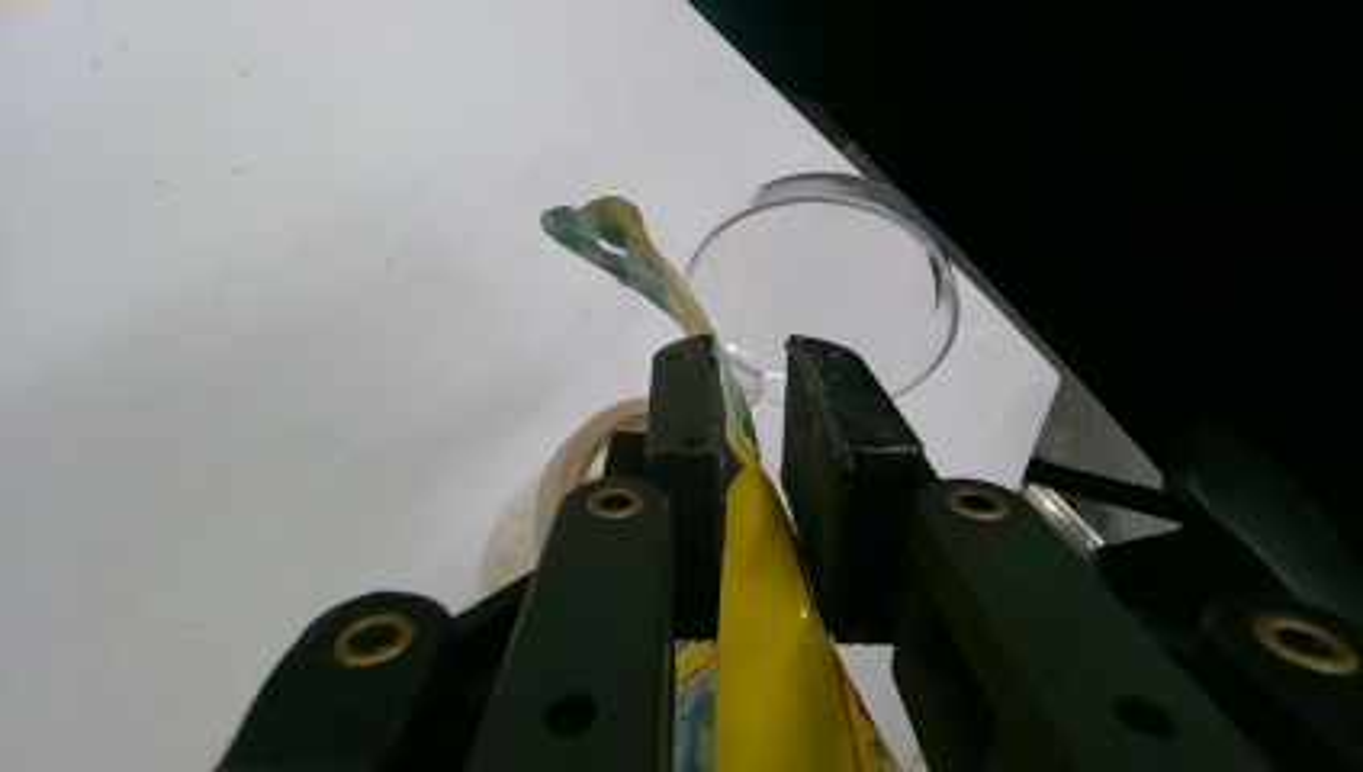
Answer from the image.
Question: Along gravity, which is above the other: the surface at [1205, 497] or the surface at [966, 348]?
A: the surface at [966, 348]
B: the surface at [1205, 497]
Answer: B

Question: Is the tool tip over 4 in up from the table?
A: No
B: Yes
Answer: B

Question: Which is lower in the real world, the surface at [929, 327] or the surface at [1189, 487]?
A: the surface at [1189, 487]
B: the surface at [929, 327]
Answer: A

